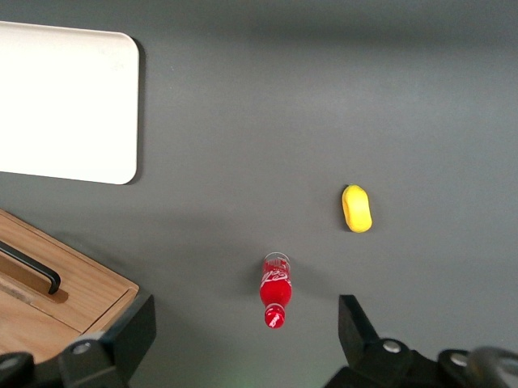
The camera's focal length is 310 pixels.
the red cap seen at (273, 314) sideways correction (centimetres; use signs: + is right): 2.4
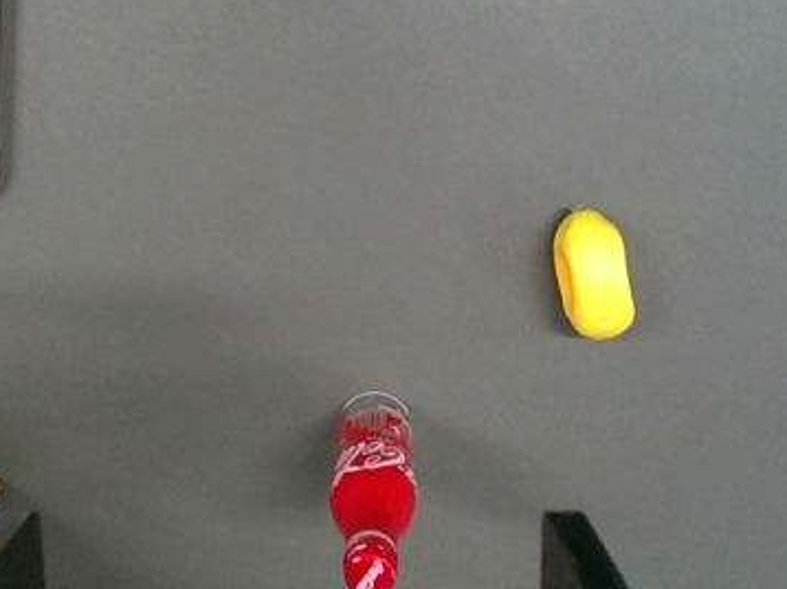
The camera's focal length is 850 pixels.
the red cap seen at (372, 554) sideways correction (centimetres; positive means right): 2.7
